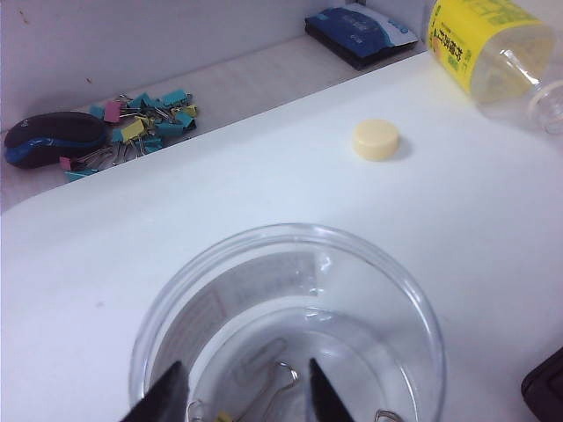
### If you compare how far the yellow label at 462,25 and the yellow clip at 135,129 are from the gripper's fingertips, which one is farther?
a: the yellow label b: the yellow clip
b: the yellow clip

### In the camera view, which horizontal direction from the gripper is the blue clip at 97,110 in?
a: right b: left
b: left

### Quick check: is the dark mouse left or right of the hand in the frame?
a: left b: right
a: left

### With respect to the camera, is the blue clip at 97,110 moved farther or closer when it's brought to the yellow label?
a: farther b: closer
b: closer

### For reaching the yellow label, does the blue clip at 97,110 go up or down in the picture?
a: up b: down
a: up

### Within the camera frame, is the yellow label situated up or down from the dark mouse?
a: down b: up
b: up

